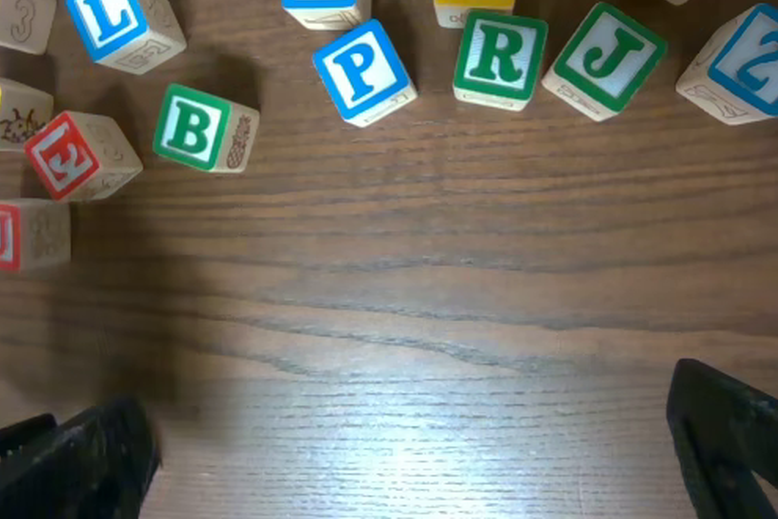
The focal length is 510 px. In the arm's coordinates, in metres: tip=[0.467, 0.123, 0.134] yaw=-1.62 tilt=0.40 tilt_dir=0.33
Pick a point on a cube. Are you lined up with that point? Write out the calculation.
Cube: at (612, 54)
Going straight down, the gripper lands at: (441, 293)
Offset right in the picture ≈ 0.063 m
Offset up in the picture ≈ 0.094 m
Picture right, in the arm's axes = (cos(yaw), sin(yaw)) = (cos(-1.62), sin(-1.62)) = (-0.049, -0.999)
Picture up, in the arm's axes = (-sin(yaw), cos(yaw)) = (0.999, -0.049)
Move = offset right × picture right + offset up × picture up = 0.063 × (-0.049, -0.999) + 0.094 × (0.999, -0.049) = (0.091, -0.068) m
Target = tip + move = (0.467, 0.123) + (0.091, -0.068) = (0.558, 0.055) m
Length of the move = √(0.091² + (-0.068)²) = 0.114 m
Lined up (within 0.02 m)? 0.114 ≥ 0.02, so no
